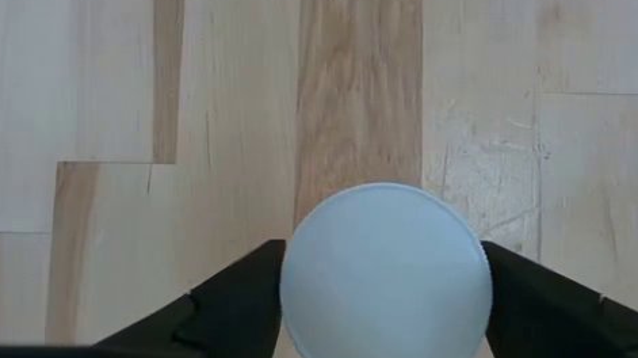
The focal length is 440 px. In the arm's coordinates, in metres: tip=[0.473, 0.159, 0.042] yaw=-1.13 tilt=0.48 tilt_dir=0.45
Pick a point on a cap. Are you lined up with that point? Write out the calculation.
Cap: pixel (386, 290)
Going straight down, the gripper lands at: (379, 257)
Offset right in the picture ≈ -0.001 m
Offset up in the picture ≈ -0.006 m
Picture right, in the arm's axes = (cos(yaw), sin(yaw)) = (cos(-1.13), sin(-1.13)) = (0.427, -0.904)
Picture up, in the arm's axes = (-sin(yaw), cos(yaw)) = (0.904, 0.427)
Move = offset right × picture right + offset up × picture up = -0.001 × (0.427, -0.904) + (-0.006) × (0.904, 0.427) = (-0.006, -0.002) m
Target = tip + move = (0.473, 0.159) + (-0.006, -0.002) = (0.467, 0.157) m
Distance to move = √((-0.006)² + (-0.002)²) = 0.006 m
Lined up (within 0.02 m)? 0.006 < 0.02, so yes
